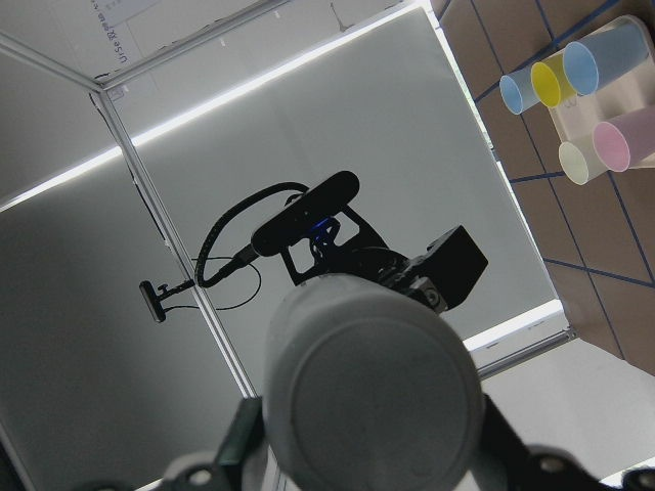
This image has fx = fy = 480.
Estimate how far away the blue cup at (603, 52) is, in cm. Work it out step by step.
True size ≈ 6.6 cm
Opposite edges: (596, 33), (614, 79)
Size in pixels = √((614 − 596)² + (79 − 33)²) = 49 px
Depth = focal length × true size ÷ size in pixels = 480 × 6.6 ÷ 49 = 64.7 cm
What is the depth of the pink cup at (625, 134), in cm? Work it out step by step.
True size ≈ 7.3 cm
Opposite edges: (620, 115), (635, 166)
Size in pixels = √((635 − 620)² + (166 − 115)²) = 53 px
Depth = focal length × true size ÷ size in pixels = 480 × 7.3 ÷ 53 = 66.1 cm
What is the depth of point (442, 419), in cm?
12.8
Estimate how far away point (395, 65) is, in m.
2.136
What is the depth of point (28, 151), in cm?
214.2
